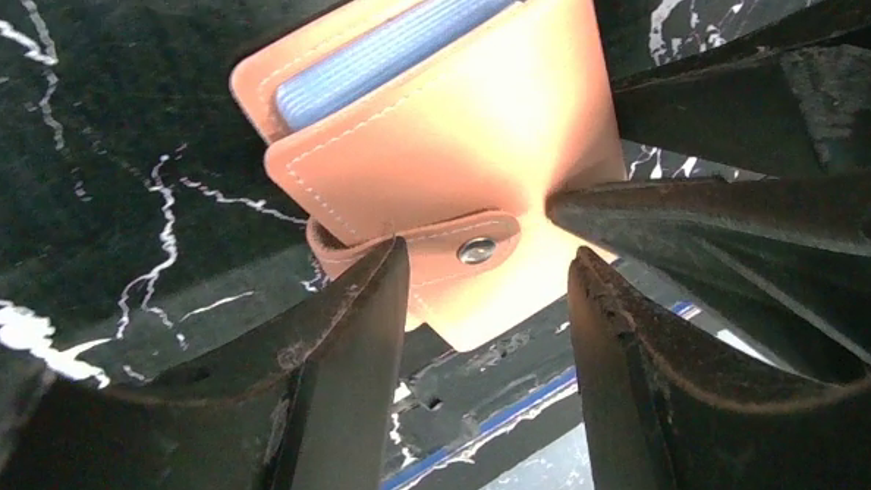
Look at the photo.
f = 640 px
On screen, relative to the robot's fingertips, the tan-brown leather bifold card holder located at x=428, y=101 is higher.
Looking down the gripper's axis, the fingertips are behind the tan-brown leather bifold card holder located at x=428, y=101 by 0.008 m.
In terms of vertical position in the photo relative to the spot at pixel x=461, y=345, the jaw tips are further up.
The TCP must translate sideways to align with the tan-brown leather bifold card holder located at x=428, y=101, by 0.010 m to the left.
